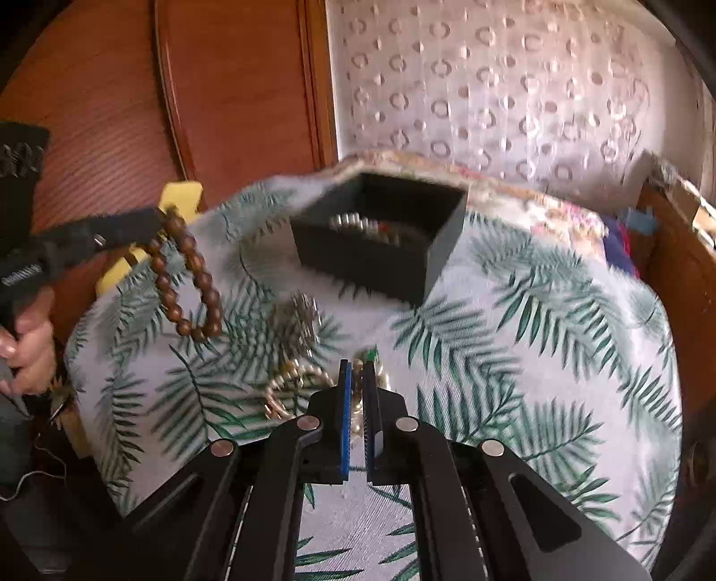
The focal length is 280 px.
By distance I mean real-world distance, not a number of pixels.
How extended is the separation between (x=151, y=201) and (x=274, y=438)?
0.968 metres

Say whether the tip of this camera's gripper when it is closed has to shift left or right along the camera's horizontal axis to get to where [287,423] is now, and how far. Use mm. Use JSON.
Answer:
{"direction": "left", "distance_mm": 23}

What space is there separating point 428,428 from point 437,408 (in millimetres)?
93

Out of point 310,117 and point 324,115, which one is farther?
point 324,115

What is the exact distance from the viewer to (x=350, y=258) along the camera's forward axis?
22.2cm

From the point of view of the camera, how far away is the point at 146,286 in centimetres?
27.7

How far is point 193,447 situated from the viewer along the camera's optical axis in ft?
0.478

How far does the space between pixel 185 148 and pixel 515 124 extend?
1.899 metres

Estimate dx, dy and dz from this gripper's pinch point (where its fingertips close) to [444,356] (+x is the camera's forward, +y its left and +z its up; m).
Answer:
(0.057, -0.061, -0.003)

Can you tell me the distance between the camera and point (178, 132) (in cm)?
63.1

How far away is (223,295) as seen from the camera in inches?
9.85

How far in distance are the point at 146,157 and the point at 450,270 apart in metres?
0.936

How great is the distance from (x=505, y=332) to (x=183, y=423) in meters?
0.256

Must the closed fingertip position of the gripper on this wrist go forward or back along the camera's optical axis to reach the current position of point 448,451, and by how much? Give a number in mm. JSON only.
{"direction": "back", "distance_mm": 63}

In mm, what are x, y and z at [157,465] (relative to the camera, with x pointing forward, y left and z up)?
(132, 144, -118)

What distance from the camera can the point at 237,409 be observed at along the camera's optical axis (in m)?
0.168

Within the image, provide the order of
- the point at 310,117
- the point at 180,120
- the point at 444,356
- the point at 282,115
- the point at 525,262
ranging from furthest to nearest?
1. the point at 310,117
2. the point at 282,115
3. the point at 180,120
4. the point at 525,262
5. the point at 444,356

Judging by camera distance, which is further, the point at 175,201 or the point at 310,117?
the point at 310,117

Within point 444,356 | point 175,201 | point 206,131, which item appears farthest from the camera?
point 206,131

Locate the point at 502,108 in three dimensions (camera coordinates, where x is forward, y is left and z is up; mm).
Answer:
(1322, -978, 1299)

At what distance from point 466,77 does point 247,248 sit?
1960 millimetres

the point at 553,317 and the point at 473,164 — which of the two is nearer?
the point at 553,317

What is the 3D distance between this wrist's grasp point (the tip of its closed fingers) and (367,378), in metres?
0.024

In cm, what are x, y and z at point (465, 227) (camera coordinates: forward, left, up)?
(30.1, -12.8, 8.7)

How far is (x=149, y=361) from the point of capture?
0.198 metres

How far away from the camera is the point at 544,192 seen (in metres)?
1.543

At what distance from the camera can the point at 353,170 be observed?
113.7cm
